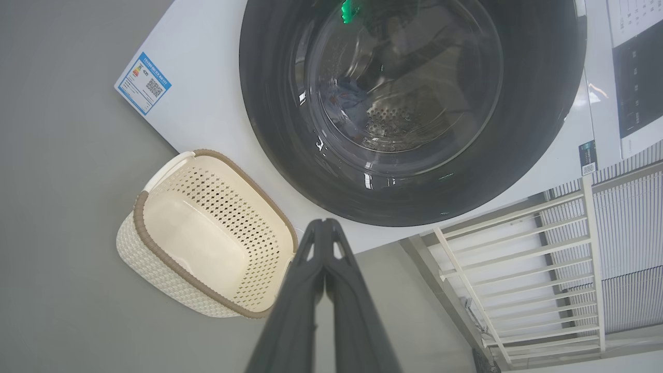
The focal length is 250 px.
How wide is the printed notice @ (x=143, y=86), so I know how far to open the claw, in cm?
approximately 7.1 centimetres

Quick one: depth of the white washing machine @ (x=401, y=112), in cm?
approximately 42.7 centimetres

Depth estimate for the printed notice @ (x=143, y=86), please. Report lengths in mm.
approximately 453 millimetres

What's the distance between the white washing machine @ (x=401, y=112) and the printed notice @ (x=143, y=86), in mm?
approximately 469 millimetres

